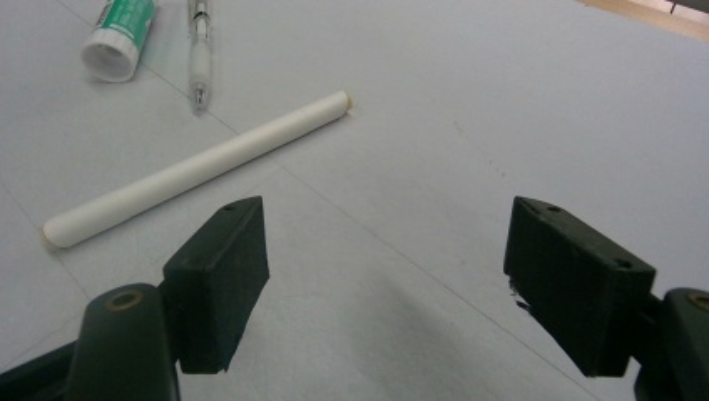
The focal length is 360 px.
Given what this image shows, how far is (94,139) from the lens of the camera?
18.2cm

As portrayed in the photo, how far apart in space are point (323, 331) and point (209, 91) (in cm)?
15.4

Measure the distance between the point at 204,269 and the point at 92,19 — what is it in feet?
0.926

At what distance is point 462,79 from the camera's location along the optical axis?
0.749 feet

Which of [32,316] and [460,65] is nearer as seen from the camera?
[32,316]

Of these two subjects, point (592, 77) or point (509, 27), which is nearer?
point (592, 77)

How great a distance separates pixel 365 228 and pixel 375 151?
47mm

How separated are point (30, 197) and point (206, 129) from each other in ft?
0.265

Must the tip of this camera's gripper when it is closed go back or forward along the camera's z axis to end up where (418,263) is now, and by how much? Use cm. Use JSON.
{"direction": "forward", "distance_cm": 3.6}

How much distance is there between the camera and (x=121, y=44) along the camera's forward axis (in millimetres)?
197

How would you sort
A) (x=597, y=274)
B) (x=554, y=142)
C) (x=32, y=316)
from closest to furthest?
(x=597, y=274)
(x=32, y=316)
(x=554, y=142)

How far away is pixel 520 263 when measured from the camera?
0.093 metres

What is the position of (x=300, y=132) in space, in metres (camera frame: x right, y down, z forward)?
(-0.027, -0.034, 0.183)

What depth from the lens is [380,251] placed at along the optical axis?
151mm

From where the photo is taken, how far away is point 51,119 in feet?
0.622

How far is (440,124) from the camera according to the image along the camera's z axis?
0.662ft

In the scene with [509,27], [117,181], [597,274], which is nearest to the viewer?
[597,274]

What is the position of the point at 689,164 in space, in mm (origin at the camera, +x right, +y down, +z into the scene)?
(179, -19, 192)

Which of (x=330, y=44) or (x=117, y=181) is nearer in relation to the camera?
(x=117, y=181)

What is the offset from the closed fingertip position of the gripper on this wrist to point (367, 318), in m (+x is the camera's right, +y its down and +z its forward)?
(-0.004, 0.037, 0.021)

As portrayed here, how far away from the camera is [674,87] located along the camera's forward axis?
23.5cm

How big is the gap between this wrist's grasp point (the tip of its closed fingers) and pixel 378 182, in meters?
0.063

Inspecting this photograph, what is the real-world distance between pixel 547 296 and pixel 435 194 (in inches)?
3.60

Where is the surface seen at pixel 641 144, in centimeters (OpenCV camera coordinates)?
(15.9, -3.1, 20.0)

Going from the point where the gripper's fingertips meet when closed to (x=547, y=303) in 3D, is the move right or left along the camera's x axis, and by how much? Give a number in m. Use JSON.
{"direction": "right", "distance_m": 0.036}

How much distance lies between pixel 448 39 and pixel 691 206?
17.3cm

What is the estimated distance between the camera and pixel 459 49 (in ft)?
0.821
